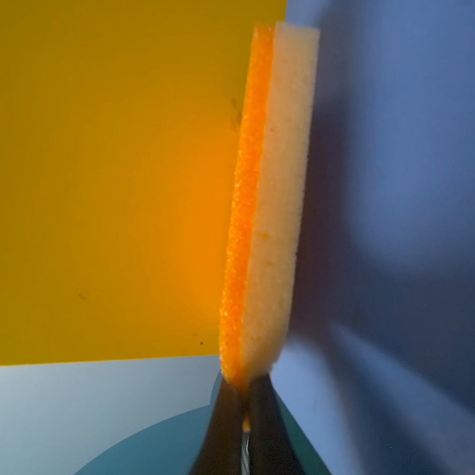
the orange-topped sponge at (272,159) width across = 0.021 metres
viewer distance to the orange-topped sponge at (272,159) = 0.081 metres
approx. length of the orange-topped sponge at (272,159) = 0.104 metres
